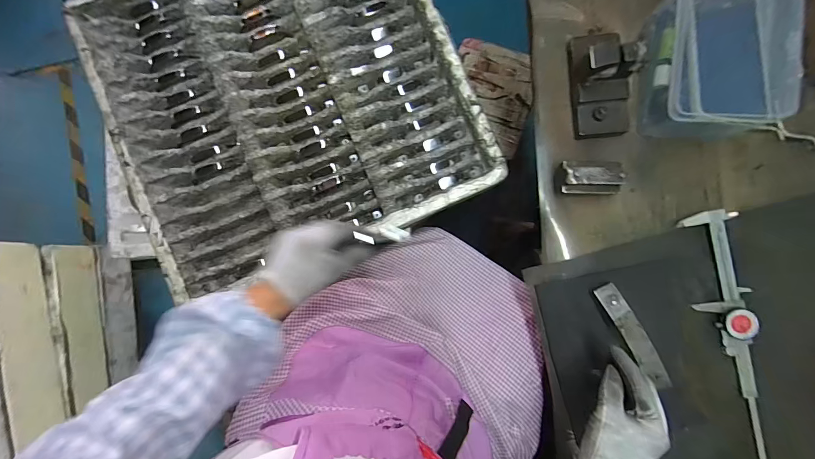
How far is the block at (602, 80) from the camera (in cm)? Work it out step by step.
Opposite edges: (604, 33), (603, 137)
Actual span ≈ 12.7 cm
Span in pixels = √((604 − 603)² + (137 − 33)²) = 104 px
Focal length ≈ 350 px
Distance = focal length × actual span ÷ span in pixels = 350 × 12.7 ÷ 104 = 42.7 cm
